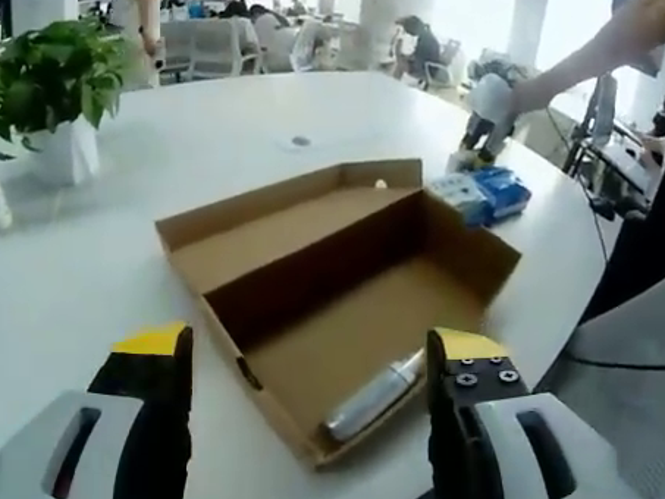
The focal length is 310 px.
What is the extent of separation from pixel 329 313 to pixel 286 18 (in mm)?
2920

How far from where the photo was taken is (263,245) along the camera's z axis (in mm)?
318

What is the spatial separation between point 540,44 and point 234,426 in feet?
17.400

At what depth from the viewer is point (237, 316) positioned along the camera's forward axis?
26.4 cm

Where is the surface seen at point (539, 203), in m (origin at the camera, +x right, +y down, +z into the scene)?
(0.462, -0.082, 0.574)

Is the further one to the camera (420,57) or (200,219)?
(420,57)

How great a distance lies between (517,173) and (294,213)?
0.588 meters

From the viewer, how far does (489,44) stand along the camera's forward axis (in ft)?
11.996

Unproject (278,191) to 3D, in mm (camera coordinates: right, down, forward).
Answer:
(-73, -78, 412)

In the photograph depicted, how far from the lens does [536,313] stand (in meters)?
0.360

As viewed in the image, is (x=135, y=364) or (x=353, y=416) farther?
(x=353, y=416)

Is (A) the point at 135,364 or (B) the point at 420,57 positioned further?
(B) the point at 420,57

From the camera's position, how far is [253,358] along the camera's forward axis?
0.279 metres

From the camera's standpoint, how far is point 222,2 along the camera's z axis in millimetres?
3829

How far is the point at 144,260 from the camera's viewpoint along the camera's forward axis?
339 mm

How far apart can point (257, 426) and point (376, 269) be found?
23.1 cm

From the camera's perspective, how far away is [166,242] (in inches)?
12.72

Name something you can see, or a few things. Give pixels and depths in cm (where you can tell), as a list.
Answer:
- potted plant [38,81]
- blue packs [483,194]: 45.0 cm
- silver tube [375,396]: 24.2 cm
- open brown shoe box [319,288]: 32.9 cm
- grey mesh chair [621,344]
